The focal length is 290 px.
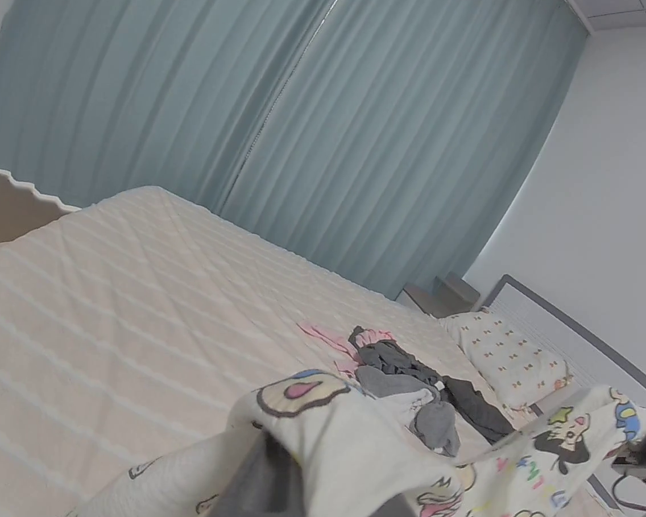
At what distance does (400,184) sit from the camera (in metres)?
1.656

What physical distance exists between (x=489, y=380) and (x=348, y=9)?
189.0 cm

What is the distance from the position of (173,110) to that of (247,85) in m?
0.387

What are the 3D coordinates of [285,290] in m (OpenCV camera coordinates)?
(-0.129, 0.111, 1.002)

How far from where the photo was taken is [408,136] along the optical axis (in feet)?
5.051

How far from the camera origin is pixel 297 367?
25.83 inches

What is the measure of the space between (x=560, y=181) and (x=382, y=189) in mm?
1173

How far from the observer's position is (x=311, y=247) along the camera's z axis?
169.1cm

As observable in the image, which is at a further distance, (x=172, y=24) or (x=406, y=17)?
(x=406, y=17)

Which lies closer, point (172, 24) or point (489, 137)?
point (172, 24)

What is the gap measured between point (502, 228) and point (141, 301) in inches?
83.13

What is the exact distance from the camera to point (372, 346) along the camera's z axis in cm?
82.5

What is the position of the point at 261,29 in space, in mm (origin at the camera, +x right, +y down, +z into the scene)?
(-285, -1099, 1159)

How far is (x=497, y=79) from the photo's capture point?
58.45 inches

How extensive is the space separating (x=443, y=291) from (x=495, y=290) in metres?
0.374

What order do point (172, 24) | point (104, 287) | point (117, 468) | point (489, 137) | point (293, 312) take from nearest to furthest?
point (117, 468) → point (104, 287) → point (293, 312) → point (172, 24) → point (489, 137)

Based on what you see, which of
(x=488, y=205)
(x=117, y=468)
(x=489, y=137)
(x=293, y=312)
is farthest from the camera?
(x=488, y=205)

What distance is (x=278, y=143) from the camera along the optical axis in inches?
55.67

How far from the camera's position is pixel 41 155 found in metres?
1.139

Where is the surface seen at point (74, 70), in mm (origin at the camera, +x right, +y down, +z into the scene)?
(-1254, -939, 1018)

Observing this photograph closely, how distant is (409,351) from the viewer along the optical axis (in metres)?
1.083

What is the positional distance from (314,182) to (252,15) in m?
0.914

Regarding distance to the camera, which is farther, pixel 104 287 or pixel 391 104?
pixel 391 104
